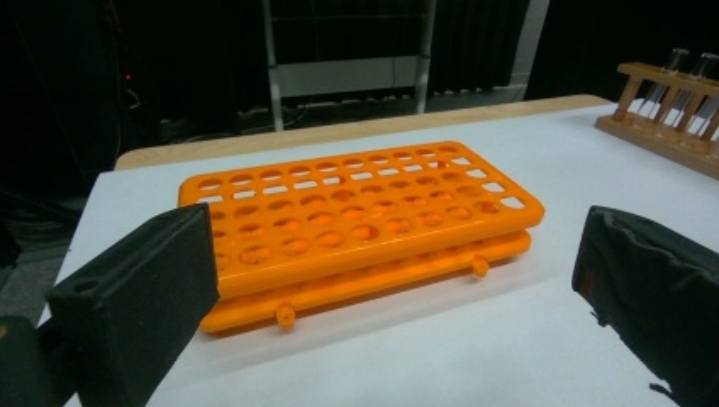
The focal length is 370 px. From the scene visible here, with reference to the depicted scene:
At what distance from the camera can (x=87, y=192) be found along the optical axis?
1.263 metres

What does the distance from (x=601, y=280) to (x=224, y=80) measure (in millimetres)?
1672

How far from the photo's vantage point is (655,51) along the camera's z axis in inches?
41.68

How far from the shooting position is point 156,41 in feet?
5.316

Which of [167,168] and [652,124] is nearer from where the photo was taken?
[167,168]

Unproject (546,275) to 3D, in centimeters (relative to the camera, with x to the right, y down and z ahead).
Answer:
(13.8, 5.3, 27.1)

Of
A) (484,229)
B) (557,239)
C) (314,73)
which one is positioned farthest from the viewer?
(314,73)

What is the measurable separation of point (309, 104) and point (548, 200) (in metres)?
2.012

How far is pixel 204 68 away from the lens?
1563mm

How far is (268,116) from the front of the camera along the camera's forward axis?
7.006 ft

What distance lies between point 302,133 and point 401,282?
33.5 cm

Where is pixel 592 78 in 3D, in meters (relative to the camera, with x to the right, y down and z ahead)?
(0.798, -0.430, 1.251)

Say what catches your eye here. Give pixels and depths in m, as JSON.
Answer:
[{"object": "orange tube rack", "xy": [356, 223], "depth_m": 0.239}]

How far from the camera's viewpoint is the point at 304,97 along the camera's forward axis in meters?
2.173

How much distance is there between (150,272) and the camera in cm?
6.5

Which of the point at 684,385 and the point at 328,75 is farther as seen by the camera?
the point at 328,75

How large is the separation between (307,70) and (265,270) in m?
1.643

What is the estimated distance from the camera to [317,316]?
0.773ft
